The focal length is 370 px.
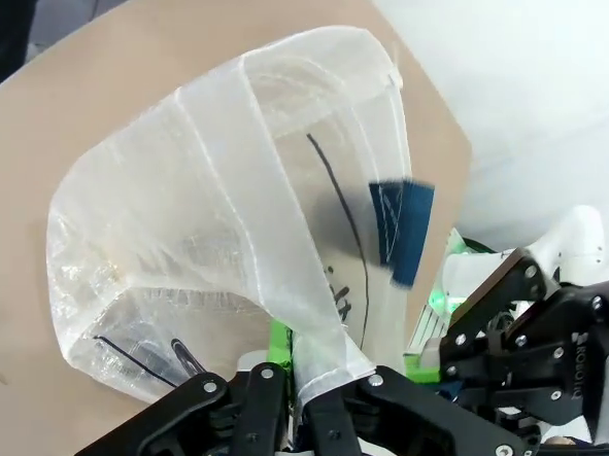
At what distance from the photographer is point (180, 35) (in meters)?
0.38

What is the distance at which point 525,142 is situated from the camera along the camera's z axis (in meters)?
1.29

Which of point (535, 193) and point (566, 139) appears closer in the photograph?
point (566, 139)

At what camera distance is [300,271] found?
0.11m

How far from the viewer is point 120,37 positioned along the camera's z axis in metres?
0.34

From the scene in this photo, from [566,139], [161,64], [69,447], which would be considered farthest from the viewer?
[566,139]

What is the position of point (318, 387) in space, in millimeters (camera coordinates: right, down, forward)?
(4, 44, 97)

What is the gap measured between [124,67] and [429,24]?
117.7 cm

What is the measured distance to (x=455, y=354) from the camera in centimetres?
16.8

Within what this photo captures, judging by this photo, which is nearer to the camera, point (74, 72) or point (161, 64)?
point (74, 72)

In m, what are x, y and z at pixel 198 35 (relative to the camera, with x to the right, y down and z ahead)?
(-0.128, -0.231, 0.396)

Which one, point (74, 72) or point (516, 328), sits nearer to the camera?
point (516, 328)

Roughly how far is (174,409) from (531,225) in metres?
1.89

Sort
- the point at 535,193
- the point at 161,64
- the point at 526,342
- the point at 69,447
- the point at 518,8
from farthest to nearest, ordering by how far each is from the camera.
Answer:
1. the point at 535,193
2. the point at 518,8
3. the point at 161,64
4. the point at 69,447
5. the point at 526,342

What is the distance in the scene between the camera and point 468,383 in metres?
0.17

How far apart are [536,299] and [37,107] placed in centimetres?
41.1

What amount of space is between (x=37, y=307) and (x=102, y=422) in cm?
11.8

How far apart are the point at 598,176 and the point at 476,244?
79.8 centimetres

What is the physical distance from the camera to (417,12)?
1.14 meters

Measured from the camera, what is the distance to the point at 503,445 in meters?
0.07

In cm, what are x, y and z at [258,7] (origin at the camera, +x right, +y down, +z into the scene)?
(-6.6, -31.0, 46.0)

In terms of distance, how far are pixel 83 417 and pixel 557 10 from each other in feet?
4.65

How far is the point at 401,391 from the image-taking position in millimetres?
92
